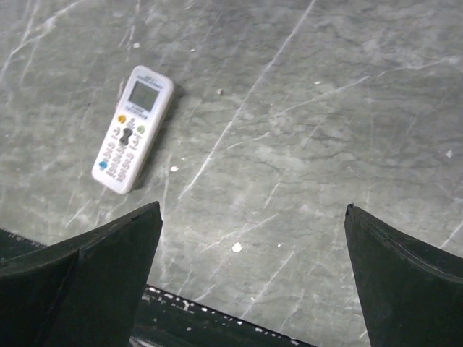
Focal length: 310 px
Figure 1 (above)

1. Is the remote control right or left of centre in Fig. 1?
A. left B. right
A.
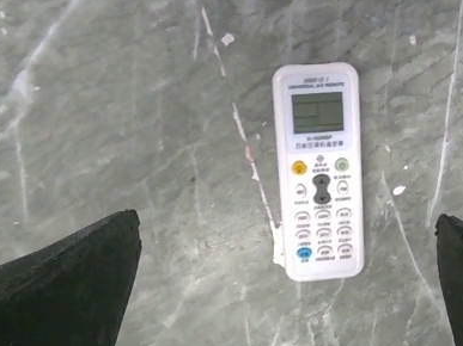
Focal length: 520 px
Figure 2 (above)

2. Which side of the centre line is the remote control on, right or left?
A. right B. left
A.
